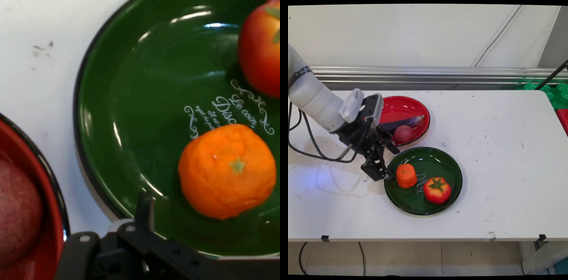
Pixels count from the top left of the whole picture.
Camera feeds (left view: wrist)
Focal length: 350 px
- Exceeds 5.9 inches in width: the mandarin seen at (228, 170)?
A: Yes
B: No
- B
- What is the depth value of the mandarin seen at (228, 170)?
A: 8.3 inches
B: 16.7 inches
- A
